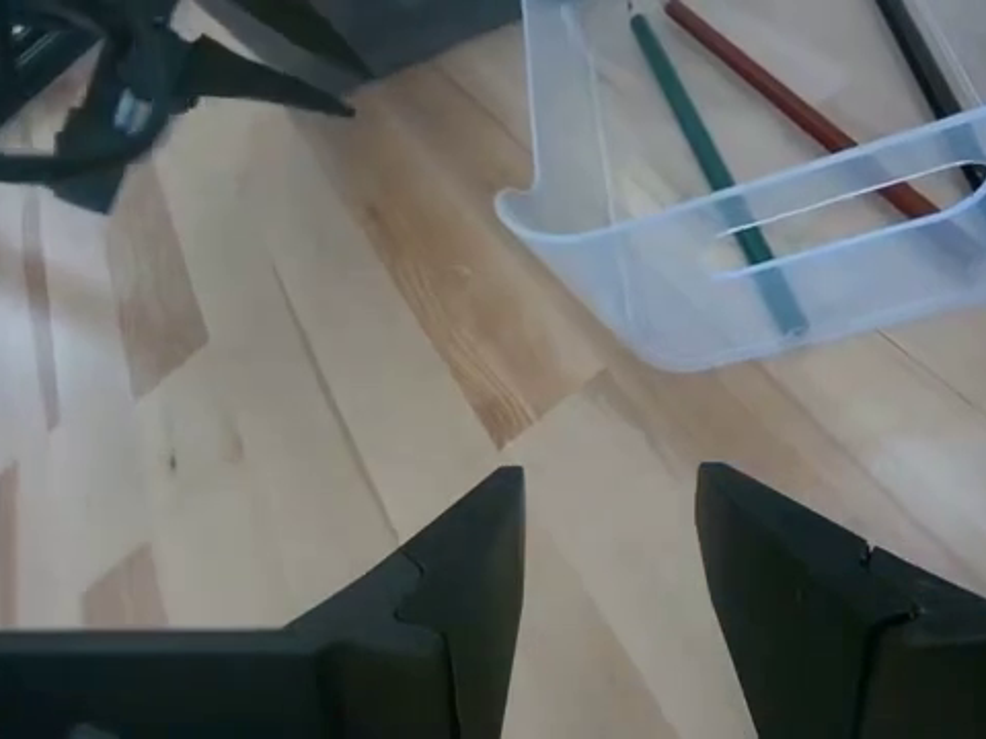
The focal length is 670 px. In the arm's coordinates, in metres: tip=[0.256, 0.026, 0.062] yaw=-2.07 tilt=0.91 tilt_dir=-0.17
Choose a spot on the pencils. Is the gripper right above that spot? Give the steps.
Pencils: at (705, 134)
Going straight down, the gripper lands at: (705, 577)
Error right in the picture ≈ 0.017 m
Error up in the picture ≈ 0.155 m
Picture right, in the arm's axes = (cos(yaw), sin(yaw)) = (cos(-2.07), sin(-2.07)) = (-0.479, -0.878)
Picture up, in the arm's axes = (-sin(yaw), cos(yaw)) = (0.878, -0.479)
Move = error right * picture right + error up * picture up = 0.017 * (-0.479, -0.878) + 0.155 * (0.878, -0.479) = (0.128, -0.089) m
Goal = tip + move = (0.256, 0.026) + (0.128, -0.089) = (0.384, -0.063) m
Distance to move = sqrt(0.128^2 + (-0.089)^2) = 0.156 m
Lined up (within 0.02 m)? 0.156 >= 0.02, so no
